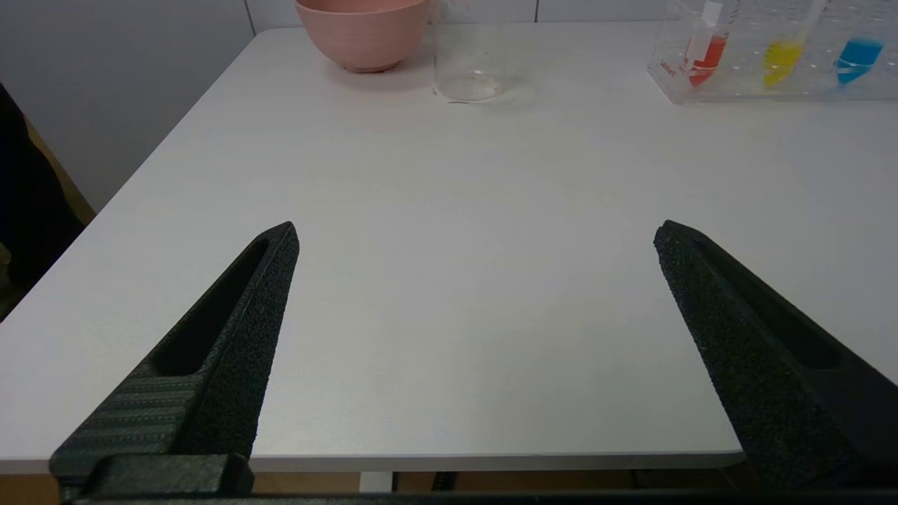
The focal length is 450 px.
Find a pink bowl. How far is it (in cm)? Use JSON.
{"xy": [366, 32], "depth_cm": 45.5}
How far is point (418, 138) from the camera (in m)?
0.407
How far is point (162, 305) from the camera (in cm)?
28.1
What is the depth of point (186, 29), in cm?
64.8
